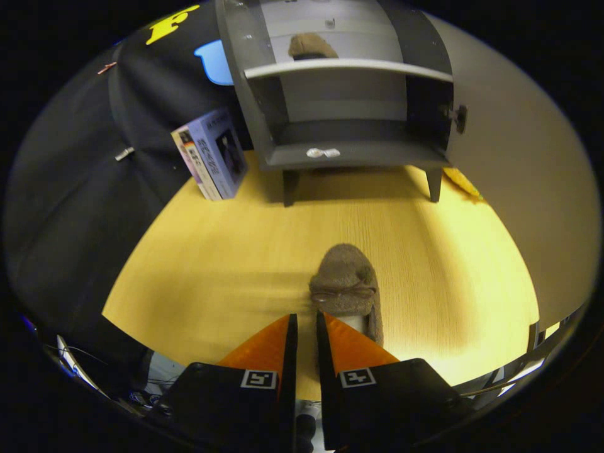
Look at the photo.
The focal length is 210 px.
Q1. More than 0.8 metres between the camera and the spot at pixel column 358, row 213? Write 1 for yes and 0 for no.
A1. 0

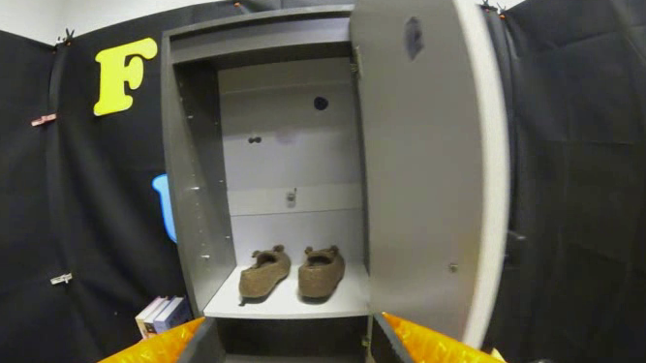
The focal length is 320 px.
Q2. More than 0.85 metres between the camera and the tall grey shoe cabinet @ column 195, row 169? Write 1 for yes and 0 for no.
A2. 0

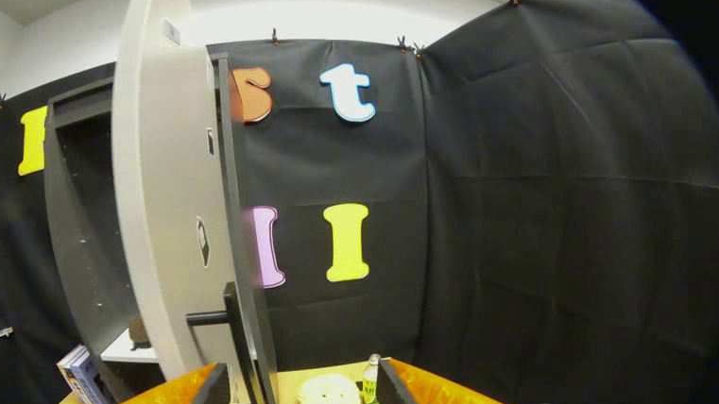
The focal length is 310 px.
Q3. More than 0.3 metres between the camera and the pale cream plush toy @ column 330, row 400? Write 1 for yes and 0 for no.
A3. 1

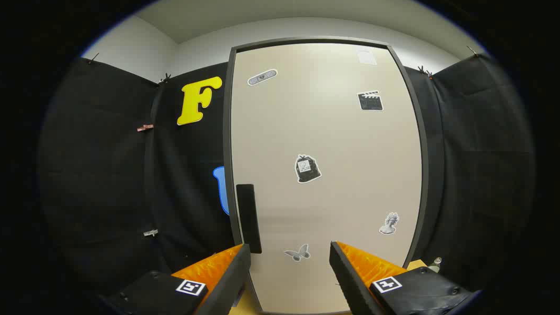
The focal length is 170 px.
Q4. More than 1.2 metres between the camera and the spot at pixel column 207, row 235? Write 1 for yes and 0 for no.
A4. 0

